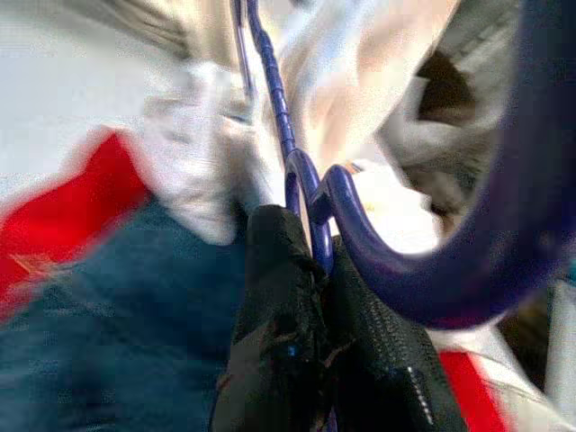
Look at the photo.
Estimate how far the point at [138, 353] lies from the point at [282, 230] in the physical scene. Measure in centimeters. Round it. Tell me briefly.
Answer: About 11 cm apart.
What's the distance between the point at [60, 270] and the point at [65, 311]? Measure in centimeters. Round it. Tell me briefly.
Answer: My estimate is 3 cm.
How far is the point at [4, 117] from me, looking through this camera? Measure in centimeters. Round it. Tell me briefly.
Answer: Depth: 23 cm.
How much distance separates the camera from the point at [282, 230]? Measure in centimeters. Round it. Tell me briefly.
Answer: Its depth is about 8 cm.
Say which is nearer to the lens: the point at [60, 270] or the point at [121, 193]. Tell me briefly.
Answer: I'd say the point at [60, 270].
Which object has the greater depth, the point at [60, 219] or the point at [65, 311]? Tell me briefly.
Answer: The farther one is the point at [60, 219].
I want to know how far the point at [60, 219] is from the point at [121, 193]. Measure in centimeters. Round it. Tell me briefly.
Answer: Roughly 4 cm in a straight line.
